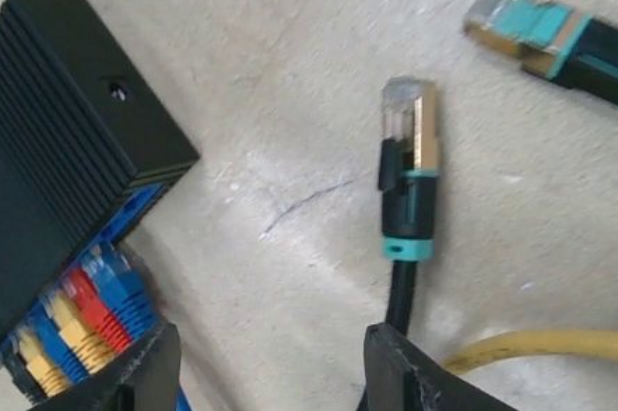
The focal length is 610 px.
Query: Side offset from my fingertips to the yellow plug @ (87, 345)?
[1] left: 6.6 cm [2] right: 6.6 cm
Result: [1]
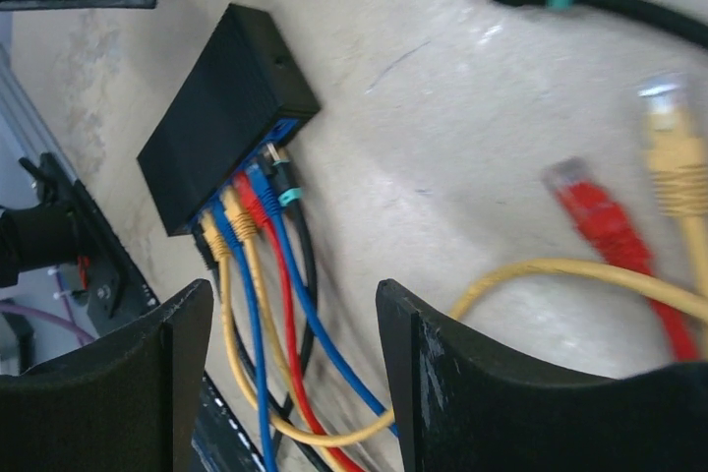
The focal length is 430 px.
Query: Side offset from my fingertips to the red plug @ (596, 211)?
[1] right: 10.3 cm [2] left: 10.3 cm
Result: [1]
